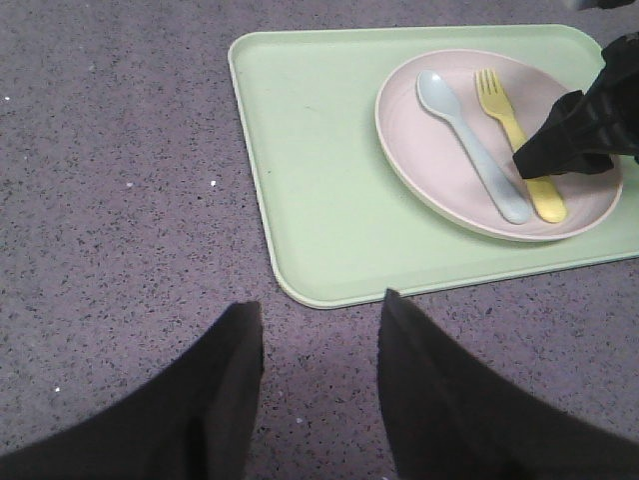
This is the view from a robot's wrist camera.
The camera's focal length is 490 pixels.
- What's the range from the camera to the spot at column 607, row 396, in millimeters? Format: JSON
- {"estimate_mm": 310}
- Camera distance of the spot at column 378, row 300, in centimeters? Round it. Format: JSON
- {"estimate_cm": 32}
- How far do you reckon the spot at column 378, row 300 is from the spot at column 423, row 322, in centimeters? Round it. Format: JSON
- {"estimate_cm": 22}
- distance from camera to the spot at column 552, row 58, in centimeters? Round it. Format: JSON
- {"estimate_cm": 50}
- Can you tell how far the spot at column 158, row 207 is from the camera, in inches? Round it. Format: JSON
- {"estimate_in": 13}
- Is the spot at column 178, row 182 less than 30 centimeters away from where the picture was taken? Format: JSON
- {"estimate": false}
